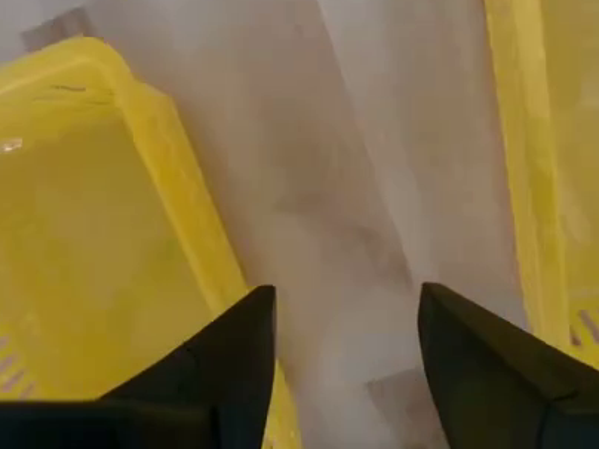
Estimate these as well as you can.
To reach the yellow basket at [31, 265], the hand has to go left.
